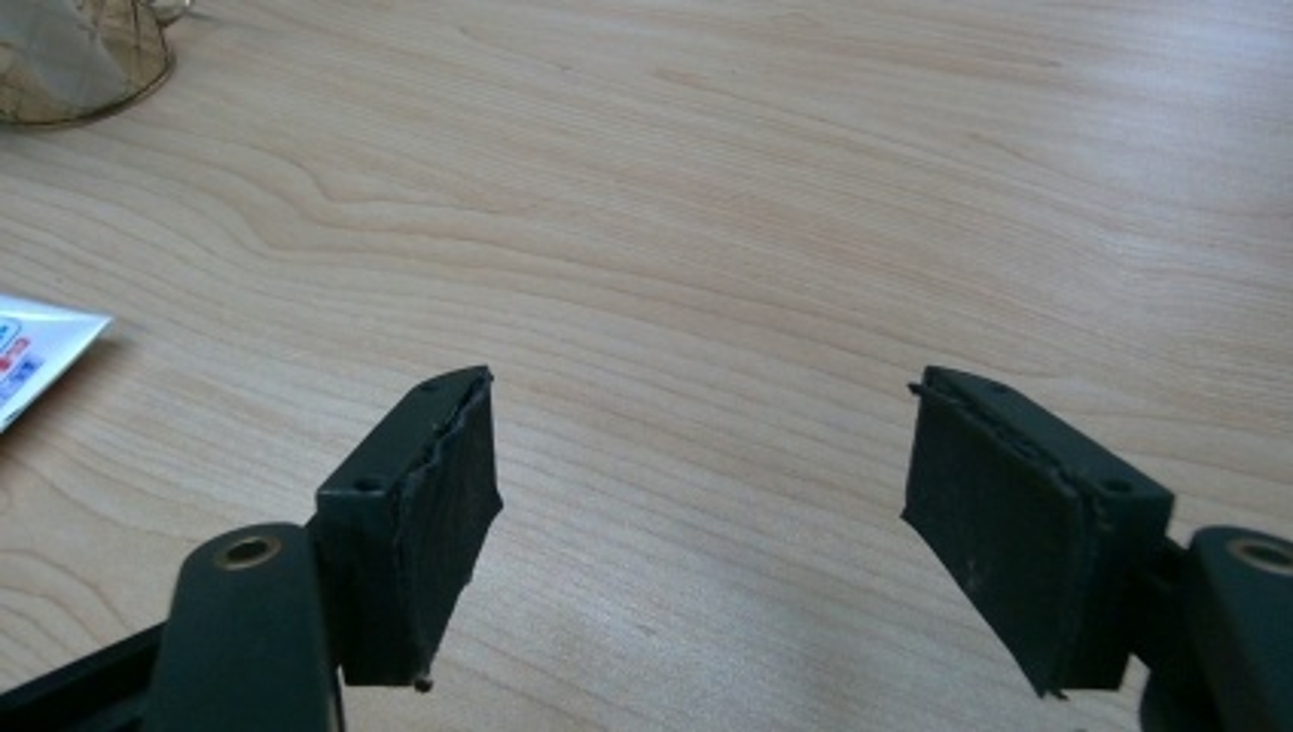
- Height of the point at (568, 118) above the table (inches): 0.0
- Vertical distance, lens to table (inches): 5.5
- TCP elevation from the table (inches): 1.8
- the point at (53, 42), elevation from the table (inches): 1.1
